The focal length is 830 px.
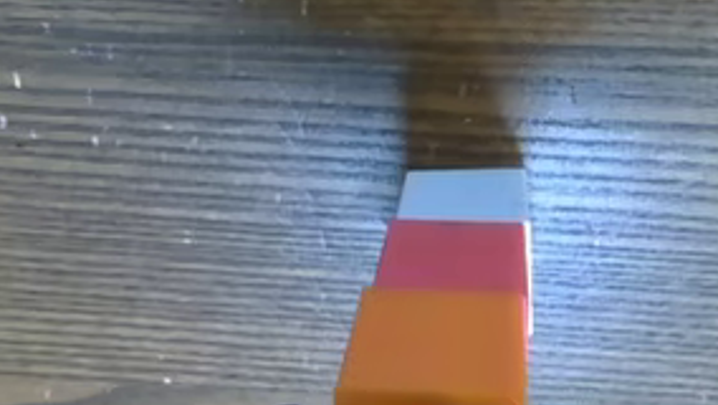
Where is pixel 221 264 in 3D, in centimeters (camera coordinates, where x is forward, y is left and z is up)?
(19.6, 3.1, -1.4)

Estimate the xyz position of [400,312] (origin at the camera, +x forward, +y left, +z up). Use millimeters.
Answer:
(113, -6, -15)

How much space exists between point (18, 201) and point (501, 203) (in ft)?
0.365

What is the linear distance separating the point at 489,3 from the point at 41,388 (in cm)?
14.8

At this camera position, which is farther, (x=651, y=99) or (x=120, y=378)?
(x=120, y=378)

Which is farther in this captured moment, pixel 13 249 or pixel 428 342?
pixel 13 249

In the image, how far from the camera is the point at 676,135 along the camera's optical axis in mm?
167

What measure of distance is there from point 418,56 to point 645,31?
0.046 m

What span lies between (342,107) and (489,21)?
36mm

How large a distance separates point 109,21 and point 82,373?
0.299 feet

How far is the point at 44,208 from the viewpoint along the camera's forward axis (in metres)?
0.196

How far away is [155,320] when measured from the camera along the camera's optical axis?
0.205 m

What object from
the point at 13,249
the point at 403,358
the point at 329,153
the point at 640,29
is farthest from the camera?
the point at 13,249

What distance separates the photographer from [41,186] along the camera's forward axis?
193 mm

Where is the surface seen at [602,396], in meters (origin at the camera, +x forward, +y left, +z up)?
(0.196, -0.059, -0.047)

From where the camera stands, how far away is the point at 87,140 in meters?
0.187

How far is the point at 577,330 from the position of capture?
7.49 inches

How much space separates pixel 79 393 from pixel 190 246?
0.055m

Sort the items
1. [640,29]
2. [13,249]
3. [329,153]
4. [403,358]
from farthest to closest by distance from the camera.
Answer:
[13,249] → [329,153] → [640,29] → [403,358]

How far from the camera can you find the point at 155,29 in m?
0.174

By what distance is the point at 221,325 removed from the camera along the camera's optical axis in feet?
0.665

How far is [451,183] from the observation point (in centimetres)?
16.9

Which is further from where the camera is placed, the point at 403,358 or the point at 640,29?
the point at 640,29
